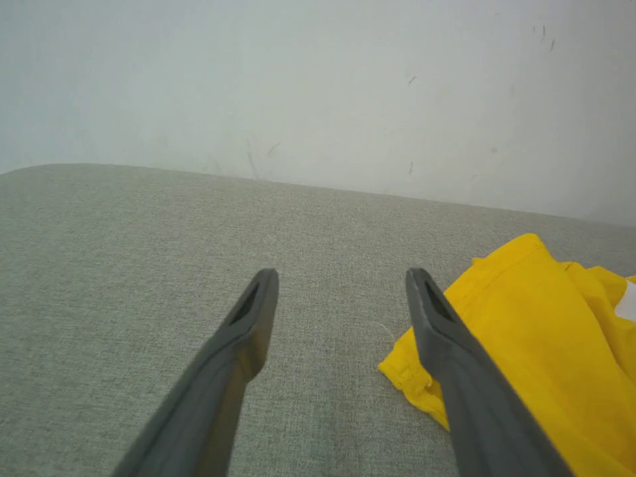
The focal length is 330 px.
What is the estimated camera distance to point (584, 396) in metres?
0.154

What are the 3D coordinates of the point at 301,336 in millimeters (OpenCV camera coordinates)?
(-10, 60, 208)

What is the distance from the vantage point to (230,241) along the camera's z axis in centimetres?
28.9

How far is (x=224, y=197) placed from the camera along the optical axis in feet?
1.208

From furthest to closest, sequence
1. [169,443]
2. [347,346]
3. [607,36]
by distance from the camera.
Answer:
[607,36]
[347,346]
[169,443]

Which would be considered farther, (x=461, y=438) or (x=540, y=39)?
(x=540, y=39)

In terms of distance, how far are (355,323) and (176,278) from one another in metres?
0.130

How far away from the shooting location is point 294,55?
462mm

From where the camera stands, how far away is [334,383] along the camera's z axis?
0.183 metres

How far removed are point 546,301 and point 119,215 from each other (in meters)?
0.351

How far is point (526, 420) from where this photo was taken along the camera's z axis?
56mm

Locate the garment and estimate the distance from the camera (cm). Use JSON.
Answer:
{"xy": [564, 373], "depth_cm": 16.2}

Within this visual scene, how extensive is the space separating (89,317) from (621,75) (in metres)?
0.666

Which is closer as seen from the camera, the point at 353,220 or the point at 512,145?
the point at 353,220

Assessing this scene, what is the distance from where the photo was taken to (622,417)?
143mm

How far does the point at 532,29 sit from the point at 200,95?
477 millimetres

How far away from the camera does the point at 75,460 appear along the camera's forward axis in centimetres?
15.5

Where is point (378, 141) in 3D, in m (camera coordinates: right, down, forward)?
(0.095, -0.153, 0.518)
